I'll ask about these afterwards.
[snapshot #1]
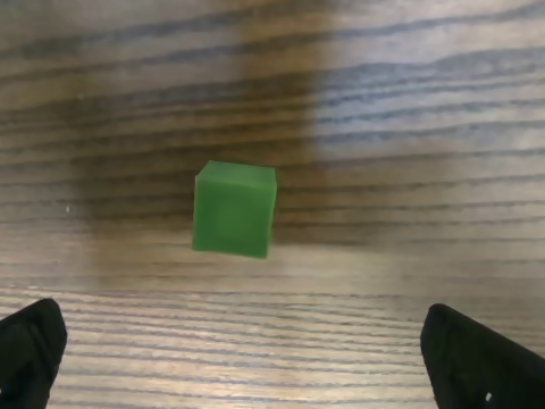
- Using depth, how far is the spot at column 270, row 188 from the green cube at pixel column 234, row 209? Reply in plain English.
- The 3D distance between the spot at column 270, row 188 and the green cube at pixel column 234, row 209 comes to 1.4 centimetres.
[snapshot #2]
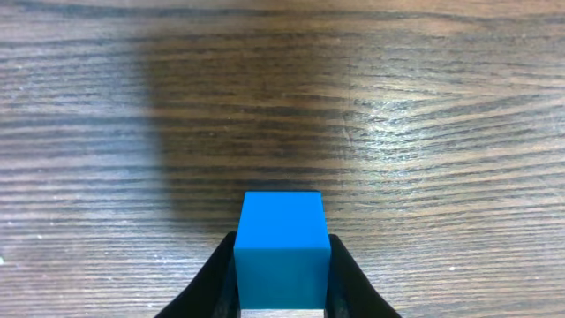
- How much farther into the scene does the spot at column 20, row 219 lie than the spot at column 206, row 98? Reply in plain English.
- Relative to the camera, the spot at column 20, row 219 is deeper than the spot at column 206, row 98 by 2.0 centimetres.
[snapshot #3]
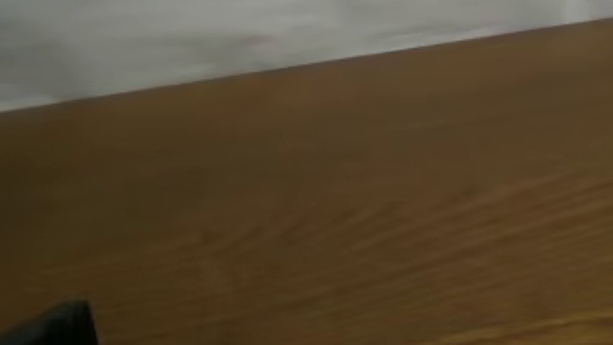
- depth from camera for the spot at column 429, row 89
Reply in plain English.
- The spot at column 429, row 89 has a depth from the camera of 54.5 centimetres.
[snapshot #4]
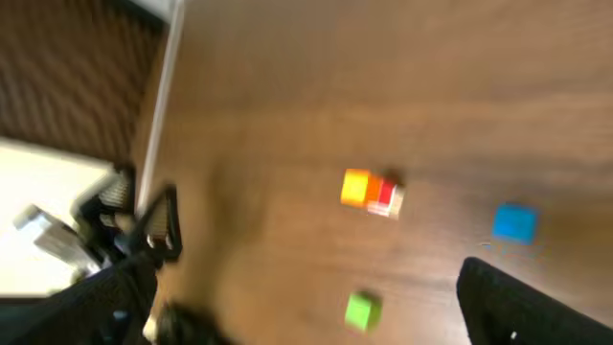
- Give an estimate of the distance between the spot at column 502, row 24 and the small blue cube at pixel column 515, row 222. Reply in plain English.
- distance from the spot at column 502, row 24 to the small blue cube at pixel column 515, row 222 is roughly 21.0 centimetres
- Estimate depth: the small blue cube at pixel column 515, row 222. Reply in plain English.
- The small blue cube at pixel column 515, row 222 appears at a camera distance of 25.3 centimetres.
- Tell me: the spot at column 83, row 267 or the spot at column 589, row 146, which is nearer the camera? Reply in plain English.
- From the camera's viewpoint, the closer of the spot at column 83, row 267 and the spot at column 589, row 146 is the spot at column 589, row 146.
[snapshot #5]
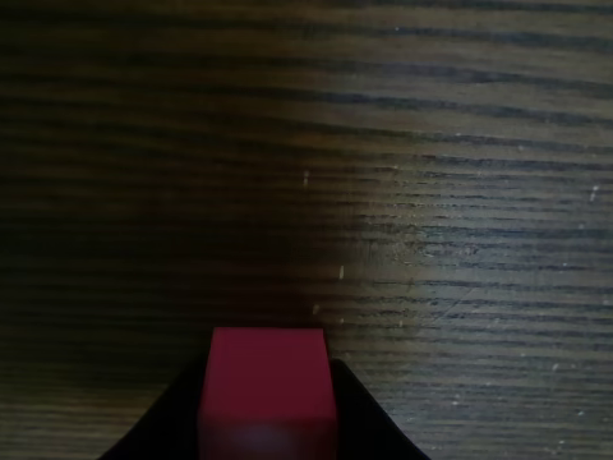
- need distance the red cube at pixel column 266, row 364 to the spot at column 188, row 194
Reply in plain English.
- The spot at column 188, row 194 lies at a distance from the red cube at pixel column 266, row 364 of about 3.9 centimetres.
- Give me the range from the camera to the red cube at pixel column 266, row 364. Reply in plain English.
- The distance from the camera to the red cube at pixel column 266, row 364 is 8.5 centimetres.
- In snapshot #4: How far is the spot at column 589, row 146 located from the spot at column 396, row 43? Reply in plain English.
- The direct distance between the spot at column 589, row 146 and the spot at column 396, row 43 works out to 23.7 centimetres.
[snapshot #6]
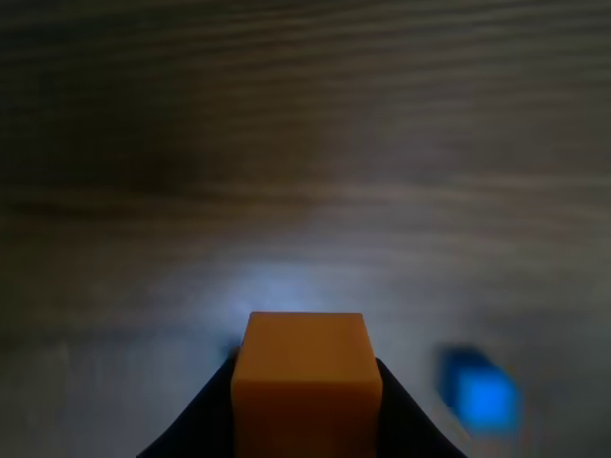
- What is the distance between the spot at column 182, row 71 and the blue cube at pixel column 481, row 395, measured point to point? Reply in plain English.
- The vector from the spot at column 182, row 71 to the blue cube at pixel column 481, row 395 has a length of 22.5 centimetres.
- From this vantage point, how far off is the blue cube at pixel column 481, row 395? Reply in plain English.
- The picture puts the blue cube at pixel column 481, row 395 at a depth of 21.4 centimetres.
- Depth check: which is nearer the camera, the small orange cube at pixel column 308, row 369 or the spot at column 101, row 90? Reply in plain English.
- In the comparison between the small orange cube at pixel column 308, row 369 and the spot at column 101, row 90, the closer to the camera is the small orange cube at pixel column 308, row 369.
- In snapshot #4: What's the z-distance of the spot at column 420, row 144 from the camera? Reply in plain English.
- From the look of it, the spot at column 420, row 144 is 34.9 centimetres from the camera.
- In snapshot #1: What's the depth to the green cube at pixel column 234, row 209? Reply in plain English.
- The green cube at pixel column 234, row 209 has a depth from the camera of 12.1 centimetres.
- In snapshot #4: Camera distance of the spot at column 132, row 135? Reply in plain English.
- Relative to the camera, the spot at column 132, row 135 sits at a depth of 95.2 centimetres.
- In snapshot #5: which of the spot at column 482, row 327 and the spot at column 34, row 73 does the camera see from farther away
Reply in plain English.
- Depth comparison of the spot at column 482, row 327 and the spot at column 34, row 73: the farther is the spot at column 482, row 327.
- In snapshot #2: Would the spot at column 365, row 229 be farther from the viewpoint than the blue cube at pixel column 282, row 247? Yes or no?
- yes
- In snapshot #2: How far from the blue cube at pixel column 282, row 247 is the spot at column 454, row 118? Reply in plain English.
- As the crow flies, the spot at column 454, row 118 to the blue cube at pixel column 282, row 247 is 6.4 centimetres.
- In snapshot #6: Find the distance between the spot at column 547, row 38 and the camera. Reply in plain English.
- The spot at column 547, row 38 has a depth from the camera of 23.2 centimetres.
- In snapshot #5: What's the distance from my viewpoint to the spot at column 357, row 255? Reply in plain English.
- From where the picture was taken, the spot at column 357, row 255 is about 9.3 centimetres away.
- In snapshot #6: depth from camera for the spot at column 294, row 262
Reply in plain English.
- The spot at column 294, row 262 sits 22.2 centimetres from the camera.
